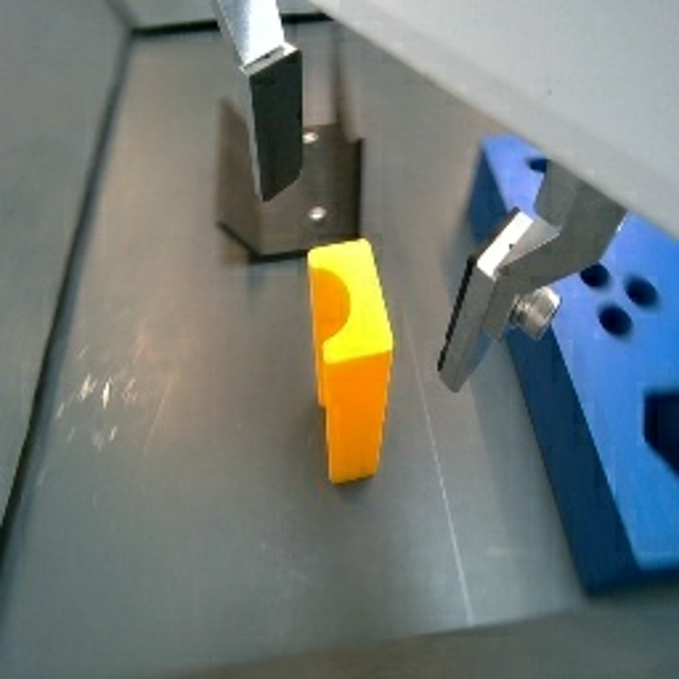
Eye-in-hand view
farther item, the spot at [354, 370] vs the spot at [377, 112]: the spot at [377, 112]
measured depth of the spot at [669, 295]: 0.24 m
Distance (the spot at [377, 112], the spot at [571, 637]): 0.36 m
distance between the spot at [518, 168] and the spot at [669, 295]: 0.11 m
estimated depth of the spot at [571, 637]: 0.19 m
distance camera to the spot at [518, 168]: 0.29 m
